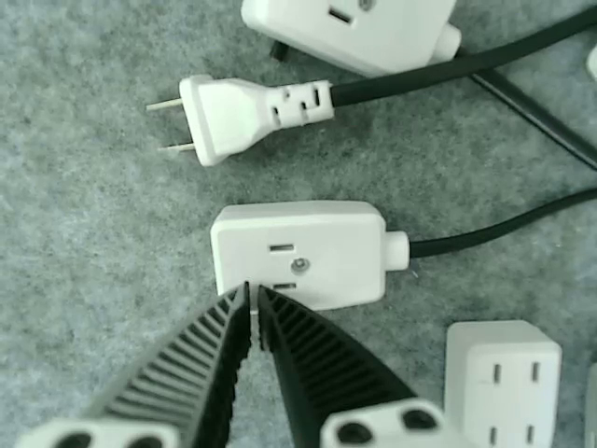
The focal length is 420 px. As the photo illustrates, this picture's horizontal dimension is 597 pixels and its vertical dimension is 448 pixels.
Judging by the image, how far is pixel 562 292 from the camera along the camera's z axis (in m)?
0.146

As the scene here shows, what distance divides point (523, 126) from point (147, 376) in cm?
12.7

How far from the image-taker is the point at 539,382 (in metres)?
0.131

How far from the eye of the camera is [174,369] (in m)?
0.088

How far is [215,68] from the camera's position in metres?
0.125

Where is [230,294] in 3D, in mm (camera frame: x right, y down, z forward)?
(-18, 19, 115)

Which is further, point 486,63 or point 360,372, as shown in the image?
point 486,63

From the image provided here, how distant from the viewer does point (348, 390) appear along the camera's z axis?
84 mm

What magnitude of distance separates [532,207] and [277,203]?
83 mm

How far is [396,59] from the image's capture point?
0.353 ft

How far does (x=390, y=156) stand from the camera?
133 mm

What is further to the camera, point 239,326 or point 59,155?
point 59,155

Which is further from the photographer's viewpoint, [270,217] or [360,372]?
[270,217]

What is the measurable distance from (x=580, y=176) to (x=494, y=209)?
1.14 inches

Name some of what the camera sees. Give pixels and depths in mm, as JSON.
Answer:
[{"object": "outlet socket", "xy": [298, 253], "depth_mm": 119}]

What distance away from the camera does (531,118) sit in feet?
0.420

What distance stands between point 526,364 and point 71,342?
0.149 meters

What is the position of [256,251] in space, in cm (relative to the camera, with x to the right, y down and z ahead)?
(-1.2, 0.8, 11.9)
